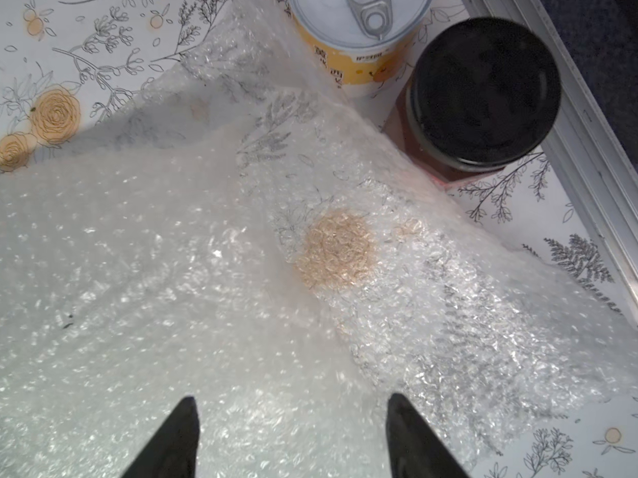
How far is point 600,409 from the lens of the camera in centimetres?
22.3

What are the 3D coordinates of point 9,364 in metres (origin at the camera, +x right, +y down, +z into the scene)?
(-0.217, 0.082, 0.224)

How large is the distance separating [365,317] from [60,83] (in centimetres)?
26.2

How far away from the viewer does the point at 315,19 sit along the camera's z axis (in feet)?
0.546

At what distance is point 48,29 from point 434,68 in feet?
0.888

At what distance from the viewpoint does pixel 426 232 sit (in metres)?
0.222

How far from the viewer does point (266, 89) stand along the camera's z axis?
0.732ft

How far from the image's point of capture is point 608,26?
234 mm

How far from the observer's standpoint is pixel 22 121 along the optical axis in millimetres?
225

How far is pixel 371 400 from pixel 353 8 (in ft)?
0.682

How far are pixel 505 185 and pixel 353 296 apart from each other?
0.372 feet

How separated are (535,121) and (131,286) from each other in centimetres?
23.8

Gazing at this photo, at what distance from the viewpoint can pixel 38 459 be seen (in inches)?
8.84

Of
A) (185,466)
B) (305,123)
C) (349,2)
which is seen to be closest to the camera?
(185,466)

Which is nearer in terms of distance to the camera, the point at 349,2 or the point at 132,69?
the point at 349,2

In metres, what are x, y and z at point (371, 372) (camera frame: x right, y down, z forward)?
(0.031, 0.077, 0.223)

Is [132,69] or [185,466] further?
[132,69]

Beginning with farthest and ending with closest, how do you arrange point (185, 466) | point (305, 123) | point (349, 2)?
point (305, 123) → point (349, 2) → point (185, 466)

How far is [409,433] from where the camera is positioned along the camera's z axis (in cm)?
8.5

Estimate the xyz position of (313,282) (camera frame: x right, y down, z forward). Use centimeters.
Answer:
(-0.4, 2.6, 22.3)

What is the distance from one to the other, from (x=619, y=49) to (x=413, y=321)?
0.694ft

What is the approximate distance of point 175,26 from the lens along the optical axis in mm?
224

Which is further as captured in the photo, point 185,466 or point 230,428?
point 230,428
